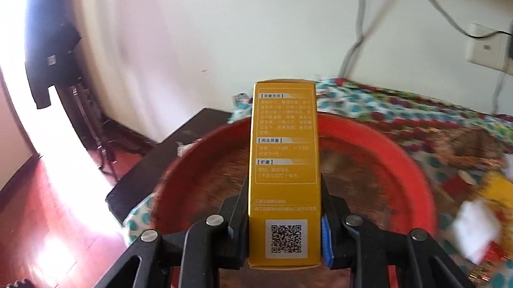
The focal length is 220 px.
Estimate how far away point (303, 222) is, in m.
0.08
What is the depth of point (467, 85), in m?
0.36
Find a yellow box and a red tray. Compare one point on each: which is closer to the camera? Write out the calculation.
Yellow box: at (284, 150), depth ~ 9.2 cm
Red tray: at (180, 202), depth ~ 24.7 cm
Comparison: 9.2 < 24.7
Closer to the camera: yellow box
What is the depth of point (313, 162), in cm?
9.1
